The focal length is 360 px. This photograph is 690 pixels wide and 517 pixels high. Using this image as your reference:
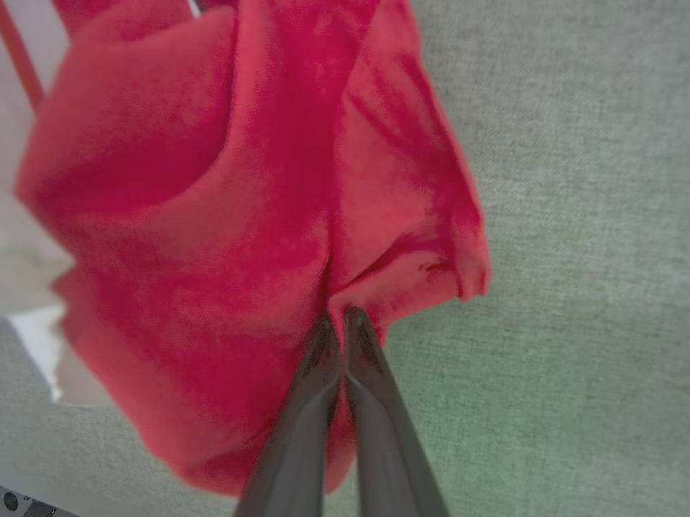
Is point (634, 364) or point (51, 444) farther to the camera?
point (51, 444)

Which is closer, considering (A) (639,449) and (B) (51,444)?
(A) (639,449)

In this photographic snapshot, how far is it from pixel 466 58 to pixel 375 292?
0.265ft

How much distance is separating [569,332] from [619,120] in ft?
0.220

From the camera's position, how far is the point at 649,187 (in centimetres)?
10.9

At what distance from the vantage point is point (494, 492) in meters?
0.118

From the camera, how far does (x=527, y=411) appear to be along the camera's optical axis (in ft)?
0.379

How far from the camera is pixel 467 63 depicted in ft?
0.377

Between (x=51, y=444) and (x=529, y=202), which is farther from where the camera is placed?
(x=51, y=444)

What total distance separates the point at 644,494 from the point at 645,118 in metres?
0.117

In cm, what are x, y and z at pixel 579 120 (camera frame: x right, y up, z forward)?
(7.2, 4.3, 11.1)

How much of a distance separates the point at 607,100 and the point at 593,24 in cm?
2.5

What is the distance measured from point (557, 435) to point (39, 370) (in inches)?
8.02

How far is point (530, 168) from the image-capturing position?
11.3 cm

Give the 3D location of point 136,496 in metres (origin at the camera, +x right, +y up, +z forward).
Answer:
(-0.088, -0.101, 0.145)

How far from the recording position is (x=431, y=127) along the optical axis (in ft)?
0.343

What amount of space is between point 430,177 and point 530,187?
32 mm

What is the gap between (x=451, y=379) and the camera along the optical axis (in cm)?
11.9

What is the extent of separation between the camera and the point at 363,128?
10.7 cm

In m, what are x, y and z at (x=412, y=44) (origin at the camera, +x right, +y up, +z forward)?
(0.019, 0.060, 0.099)

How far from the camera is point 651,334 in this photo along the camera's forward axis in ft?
0.358
